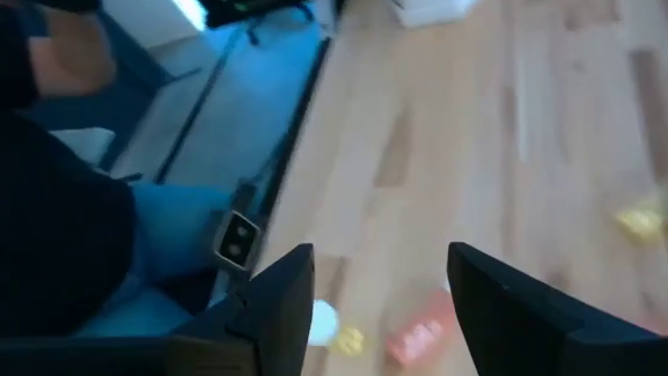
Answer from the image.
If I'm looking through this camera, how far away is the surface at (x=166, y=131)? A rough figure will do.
217 cm
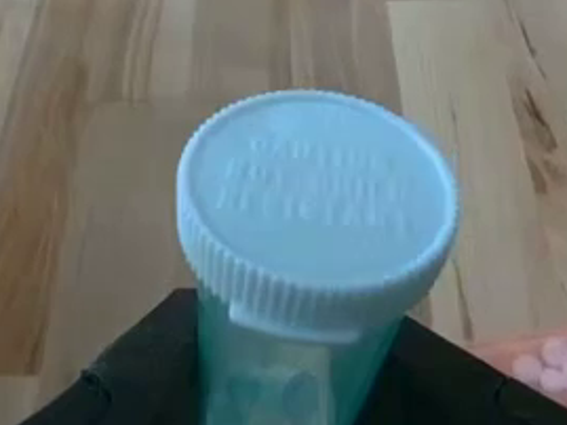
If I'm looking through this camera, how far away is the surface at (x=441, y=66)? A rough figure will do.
29 cm
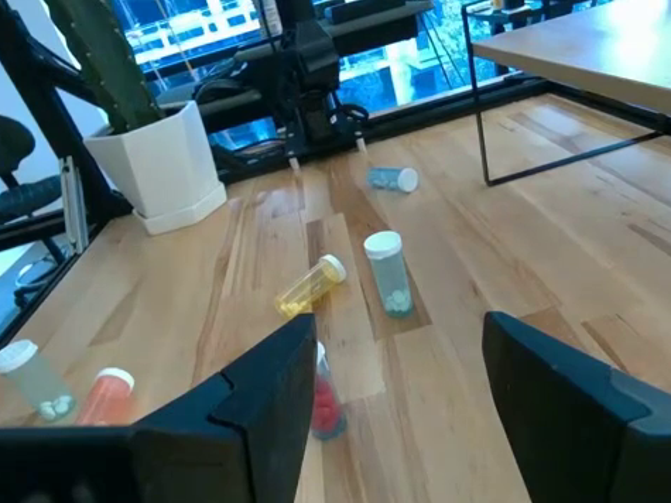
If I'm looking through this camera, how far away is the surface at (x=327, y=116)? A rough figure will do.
70 cm
